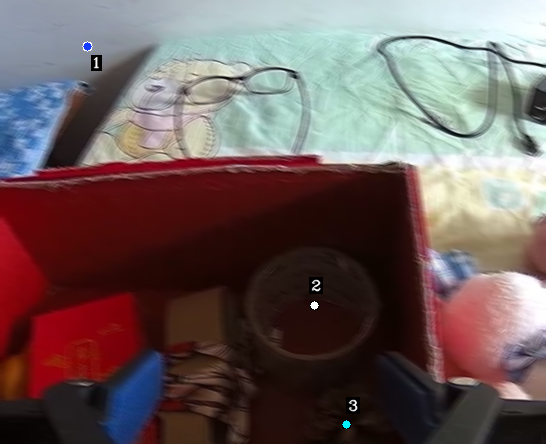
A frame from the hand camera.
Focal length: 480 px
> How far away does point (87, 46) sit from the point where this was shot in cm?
71.1 cm.
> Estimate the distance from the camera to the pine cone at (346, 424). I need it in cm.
25.8 cm.
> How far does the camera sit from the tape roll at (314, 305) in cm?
35.5 cm.
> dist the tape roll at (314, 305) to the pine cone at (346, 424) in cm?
11.2 cm.
